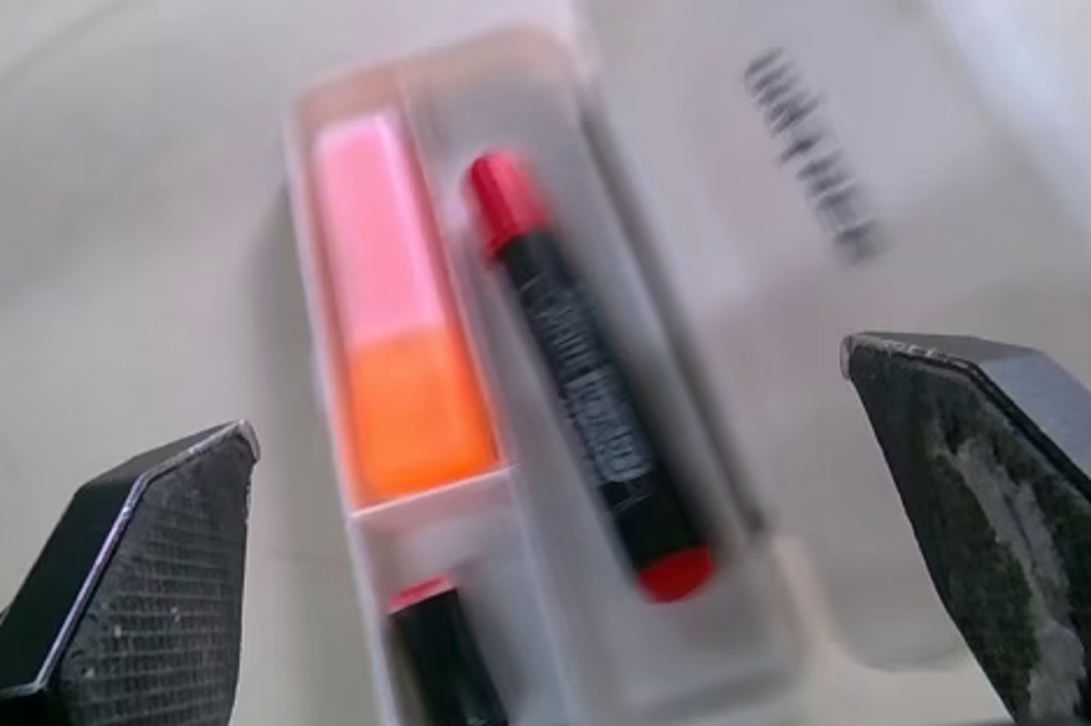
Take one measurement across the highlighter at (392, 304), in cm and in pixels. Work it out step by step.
True size ≈ 2.9 cm
Edge pixels: (335, 318), (450, 290)
Apparent size = √((450 - 335)² + (318 - 290)²) = 118 px
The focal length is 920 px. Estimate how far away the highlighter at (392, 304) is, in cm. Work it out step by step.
Distance from the camera = focal length · true size / apparent size = 920 · 2.9 / 118 = 22.6 cm
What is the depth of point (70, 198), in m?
0.271
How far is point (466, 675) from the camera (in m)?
0.191
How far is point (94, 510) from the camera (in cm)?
7.5
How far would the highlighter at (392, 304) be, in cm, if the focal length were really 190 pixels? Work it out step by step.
Distance from the camera = focal length · true size / apparent size = 190 · 2.9 / 118 = 4.7 cm
